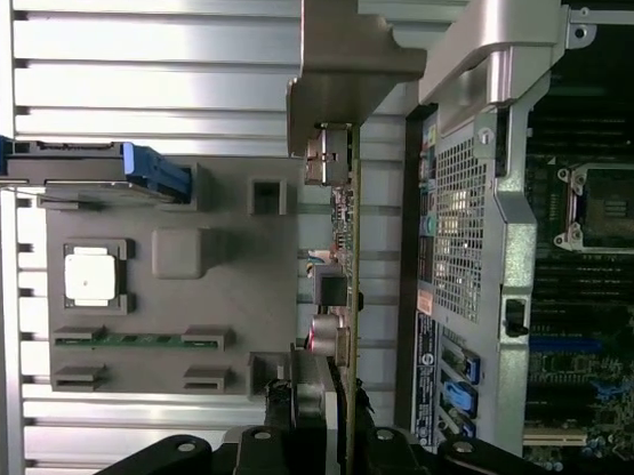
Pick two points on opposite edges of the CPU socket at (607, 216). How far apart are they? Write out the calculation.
True span: about 7.4 cm
Endpoints: (607, 163), (607, 252)
Apparent span = 252 - 163 = 89 px
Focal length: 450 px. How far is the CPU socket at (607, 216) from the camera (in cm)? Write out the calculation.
Depth = focal length * true span / apparent span = 450 * 7.4 / 89 = 37.4 cm
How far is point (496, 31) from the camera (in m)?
0.22
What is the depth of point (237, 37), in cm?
38.2
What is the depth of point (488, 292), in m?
0.24
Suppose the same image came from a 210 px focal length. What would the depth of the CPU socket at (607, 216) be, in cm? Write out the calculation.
Depth = focal length * true span / apparent span = 210 * 7.4 / 89 = 17.5 cm
